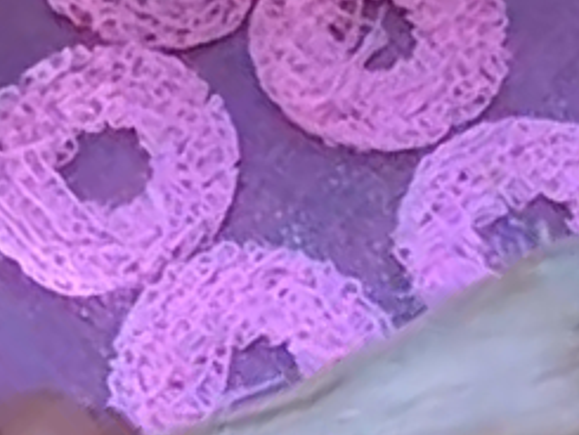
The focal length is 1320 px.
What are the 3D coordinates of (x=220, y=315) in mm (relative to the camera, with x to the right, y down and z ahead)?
(-20, 28, 383)

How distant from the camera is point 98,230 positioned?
393 mm

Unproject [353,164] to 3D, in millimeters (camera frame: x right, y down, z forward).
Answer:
(20, -16, 409)

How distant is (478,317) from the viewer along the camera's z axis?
251 millimetres

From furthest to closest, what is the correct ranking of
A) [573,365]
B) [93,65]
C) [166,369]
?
1. [93,65]
2. [166,369]
3. [573,365]

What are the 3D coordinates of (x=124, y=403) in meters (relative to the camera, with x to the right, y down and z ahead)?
(-0.046, 0.052, 0.369)

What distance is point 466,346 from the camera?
24.5 cm

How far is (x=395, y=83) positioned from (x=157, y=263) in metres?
0.10

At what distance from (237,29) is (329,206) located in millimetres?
71

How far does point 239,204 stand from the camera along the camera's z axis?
0.40 meters

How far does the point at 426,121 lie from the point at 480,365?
180 mm

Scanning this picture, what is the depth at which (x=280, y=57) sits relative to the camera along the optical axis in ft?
1.38

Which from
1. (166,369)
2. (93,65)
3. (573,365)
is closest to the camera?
(573,365)

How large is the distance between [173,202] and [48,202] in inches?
1.48

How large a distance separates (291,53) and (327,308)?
0.09 meters

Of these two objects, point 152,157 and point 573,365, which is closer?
point 573,365

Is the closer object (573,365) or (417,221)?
(573,365)

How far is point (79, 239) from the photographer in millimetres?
392

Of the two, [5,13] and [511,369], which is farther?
[5,13]

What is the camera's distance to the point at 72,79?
0.42 meters

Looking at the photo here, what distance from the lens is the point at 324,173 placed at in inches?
16.01

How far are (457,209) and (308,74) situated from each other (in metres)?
0.07

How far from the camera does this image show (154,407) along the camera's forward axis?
37.0cm
